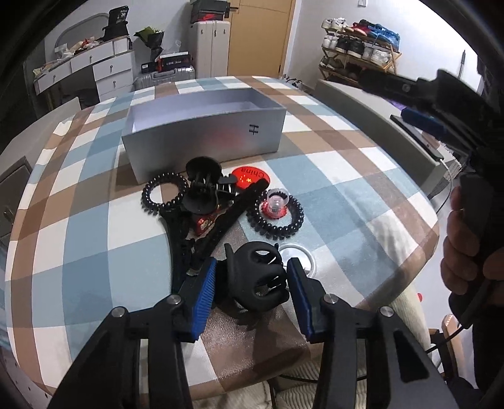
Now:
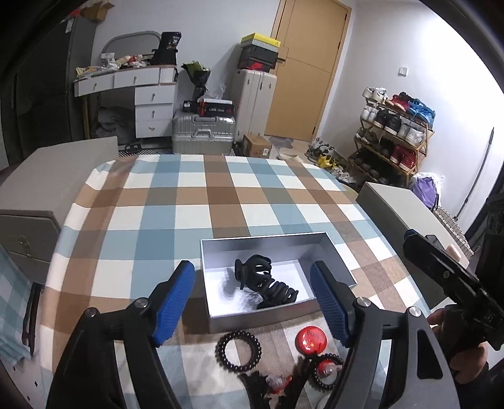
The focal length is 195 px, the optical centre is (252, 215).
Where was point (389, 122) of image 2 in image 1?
[351, 47]
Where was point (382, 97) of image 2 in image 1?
[341, 25]
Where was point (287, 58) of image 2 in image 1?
[240, 5]
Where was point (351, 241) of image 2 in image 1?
[301, 115]
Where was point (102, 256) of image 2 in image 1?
[62, 167]
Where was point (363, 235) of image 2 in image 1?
[316, 113]
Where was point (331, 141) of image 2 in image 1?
[298, 75]
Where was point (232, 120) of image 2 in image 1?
[191, 69]
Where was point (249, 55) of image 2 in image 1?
[199, 9]
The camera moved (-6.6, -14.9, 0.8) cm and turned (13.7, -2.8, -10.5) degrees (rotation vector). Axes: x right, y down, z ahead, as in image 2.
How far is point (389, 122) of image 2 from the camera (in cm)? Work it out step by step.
Match in image 1: (351, 47)
Lens distortion: too large to triangulate
Depth ≈ 107.9 cm
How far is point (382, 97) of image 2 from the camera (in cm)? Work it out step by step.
Match in image 1: (341, 25)
Lens distortion: too large to triangulate
Depth ≈ 110.9 cm
